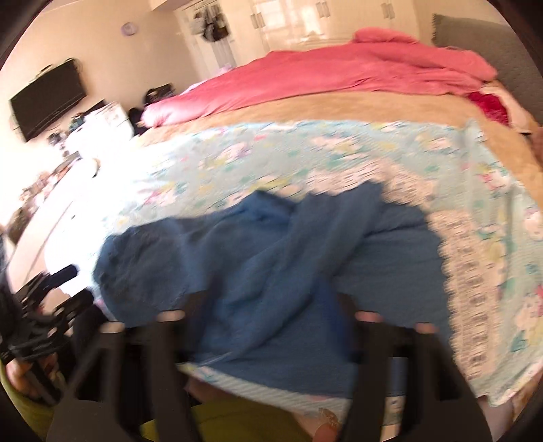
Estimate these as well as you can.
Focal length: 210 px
does the spot at pixel column 105, row 252 sit closer to the lens than the spot at pixel column 345, row 62 does
True or false?
=> true
What's the depth of the spot at pixel column 359, row 237 in this frame?
=> Estimated at 20.9 cm.
how far behind the spot at pixel column 300, row 153, depth-wise, is the spot at pixel column 320, row 49?
=> Approximately 44.2 cm.
In this picture, how far from the camera is the spot at pixel column 178, row 184?
=> It's roughly 42.5 cm from the lens.
What depth would a depth sensor at the camera report for the spot at pixel column 138, row 196?
=> The depth is 44.8 cm.
